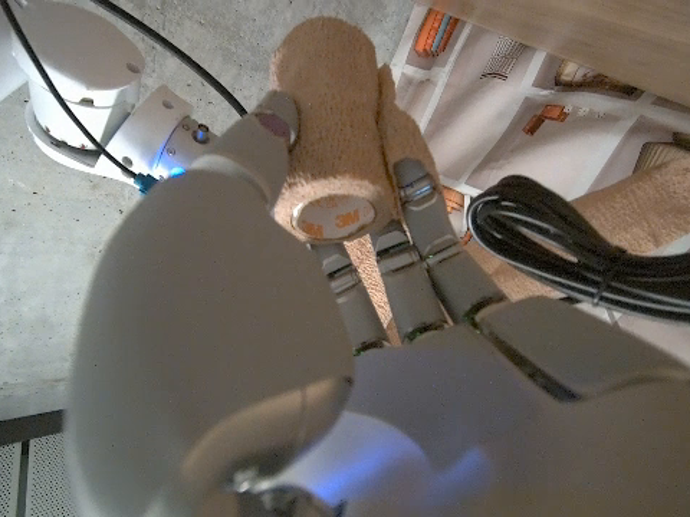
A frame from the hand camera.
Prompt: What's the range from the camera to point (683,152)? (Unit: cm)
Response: 48.5 centimetres

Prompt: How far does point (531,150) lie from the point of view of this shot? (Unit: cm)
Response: 62.6 centimetres

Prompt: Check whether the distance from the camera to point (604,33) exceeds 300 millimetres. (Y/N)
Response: Y

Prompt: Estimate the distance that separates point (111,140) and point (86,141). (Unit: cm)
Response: 1.6 centimetres

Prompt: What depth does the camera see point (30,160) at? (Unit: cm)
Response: 61.6 centimetres

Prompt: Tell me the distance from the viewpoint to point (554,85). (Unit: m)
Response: 0.626 metres

